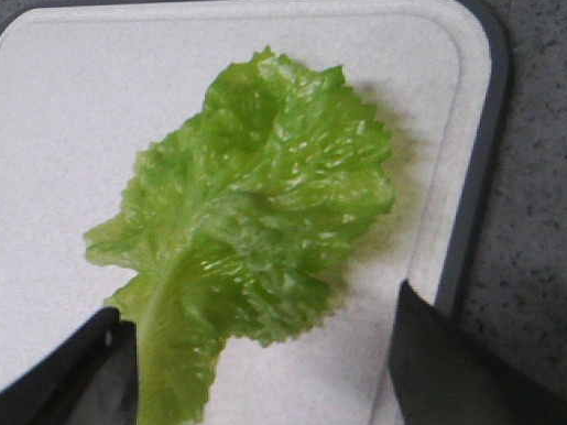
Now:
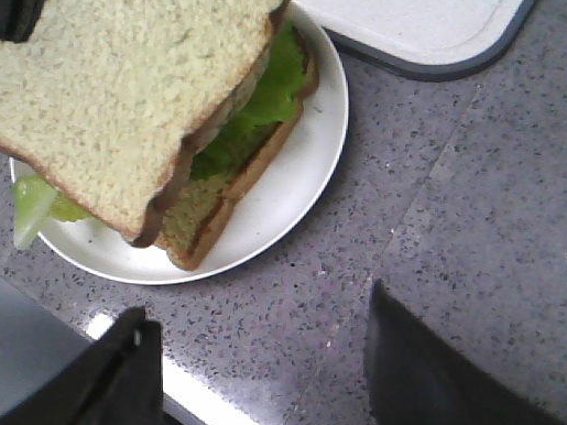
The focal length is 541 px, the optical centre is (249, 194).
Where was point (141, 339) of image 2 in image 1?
on the gripper
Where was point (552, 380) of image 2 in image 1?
out of view
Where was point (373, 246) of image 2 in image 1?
out of view
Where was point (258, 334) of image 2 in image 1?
out of view
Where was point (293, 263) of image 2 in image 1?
out of view
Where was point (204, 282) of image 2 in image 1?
out of view
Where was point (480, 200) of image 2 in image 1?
out of view
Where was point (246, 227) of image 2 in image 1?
out of view
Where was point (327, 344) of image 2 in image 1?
out of view
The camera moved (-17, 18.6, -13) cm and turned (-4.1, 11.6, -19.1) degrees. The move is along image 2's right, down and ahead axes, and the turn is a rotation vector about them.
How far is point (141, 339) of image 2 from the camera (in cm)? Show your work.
Same point in image 1: it moves with the camera, so can't triangulate
Depth by eye ≈ 9.9 cm
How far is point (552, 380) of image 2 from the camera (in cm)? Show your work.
Same point in image 1: out of view, so can't triangulate
Depth by eye ≈ 22.8 cm
